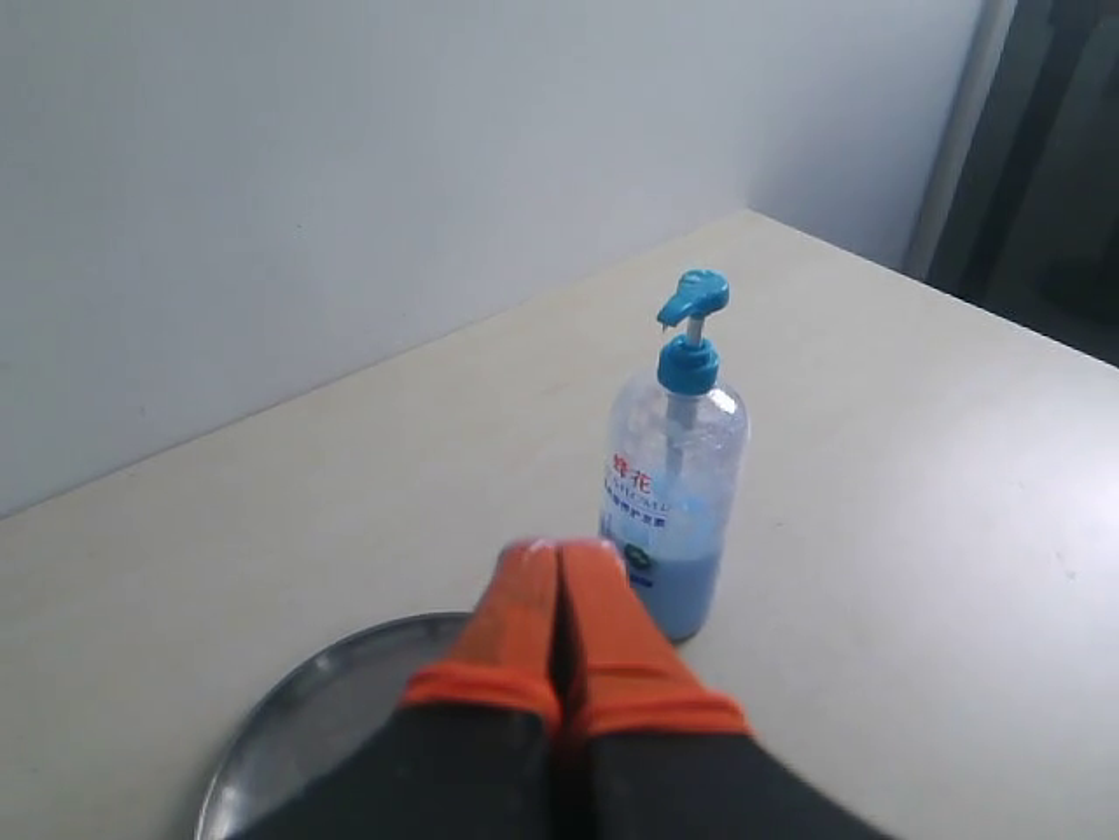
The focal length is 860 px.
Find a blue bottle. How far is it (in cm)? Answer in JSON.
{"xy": [677, 420], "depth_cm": 49.4}
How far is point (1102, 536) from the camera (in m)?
0.679
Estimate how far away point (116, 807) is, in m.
0.488
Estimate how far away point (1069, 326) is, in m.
2.292
